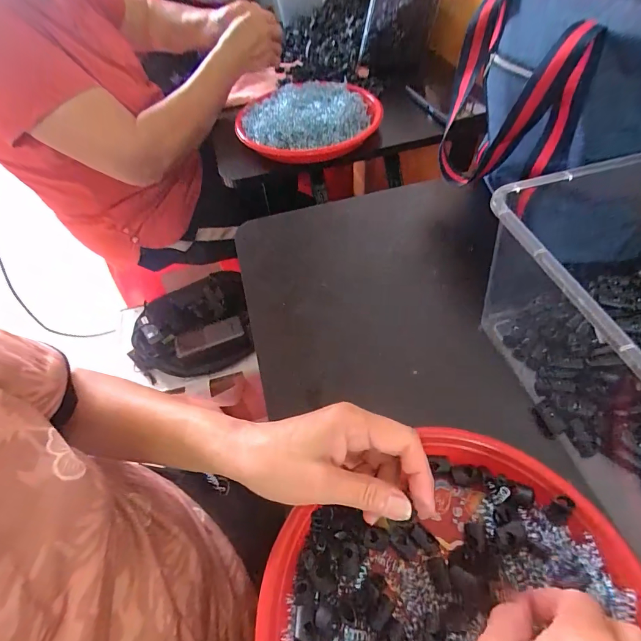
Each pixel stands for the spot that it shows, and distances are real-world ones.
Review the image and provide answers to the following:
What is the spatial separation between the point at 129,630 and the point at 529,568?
0.886 feet

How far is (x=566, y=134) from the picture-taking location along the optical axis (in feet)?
1.249

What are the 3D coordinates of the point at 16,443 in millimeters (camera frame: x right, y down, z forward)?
(-187, 75, 233)

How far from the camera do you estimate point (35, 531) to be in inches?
8.48

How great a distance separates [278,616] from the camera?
242 millimetres

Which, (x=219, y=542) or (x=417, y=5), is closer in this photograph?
(x=219, y=542)

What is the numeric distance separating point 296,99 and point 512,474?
604mm

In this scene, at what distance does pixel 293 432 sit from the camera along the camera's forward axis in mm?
248

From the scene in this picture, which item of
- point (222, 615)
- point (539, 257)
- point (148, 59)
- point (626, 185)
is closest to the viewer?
point (539, 257)

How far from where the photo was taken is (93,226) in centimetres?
79.9

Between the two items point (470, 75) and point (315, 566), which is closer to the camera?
point (315, 566)

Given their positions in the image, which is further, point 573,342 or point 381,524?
point 573,342

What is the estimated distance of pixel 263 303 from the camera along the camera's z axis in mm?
657

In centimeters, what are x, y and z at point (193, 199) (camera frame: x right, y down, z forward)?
(-28.4, -27.1, 84.6)

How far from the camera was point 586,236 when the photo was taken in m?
0.420

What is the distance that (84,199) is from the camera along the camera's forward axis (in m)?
0.719

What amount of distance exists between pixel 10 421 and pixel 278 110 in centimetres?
55.6

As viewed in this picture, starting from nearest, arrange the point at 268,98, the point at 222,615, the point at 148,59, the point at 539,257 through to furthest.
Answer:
the point at 539,257 < the point at 222,615 < the point at 268,98 < the point at 148,59

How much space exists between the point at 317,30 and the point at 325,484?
98.9 cm

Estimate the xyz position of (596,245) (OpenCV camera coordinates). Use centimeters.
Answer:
(30.7, -8.3, 42.0)

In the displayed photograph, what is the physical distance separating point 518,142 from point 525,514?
1.164ft

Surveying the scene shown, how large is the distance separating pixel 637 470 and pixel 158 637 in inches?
14.56

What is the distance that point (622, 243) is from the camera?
40.5 cm
